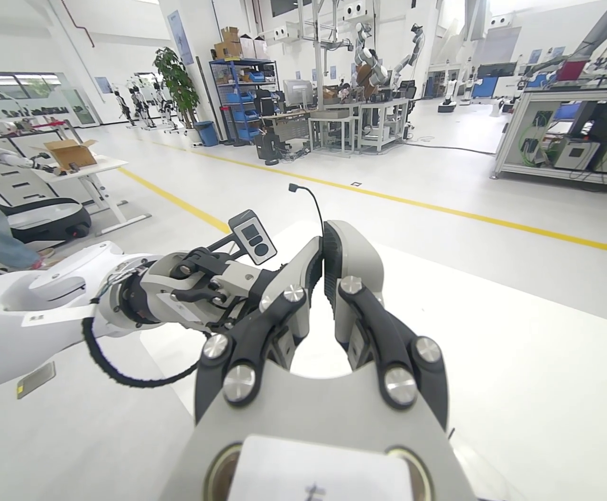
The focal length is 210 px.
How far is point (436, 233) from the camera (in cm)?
187.1
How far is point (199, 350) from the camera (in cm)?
43.9
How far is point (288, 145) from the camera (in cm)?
421.0
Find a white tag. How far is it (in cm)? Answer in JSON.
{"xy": [275, 468], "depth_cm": 4.4}
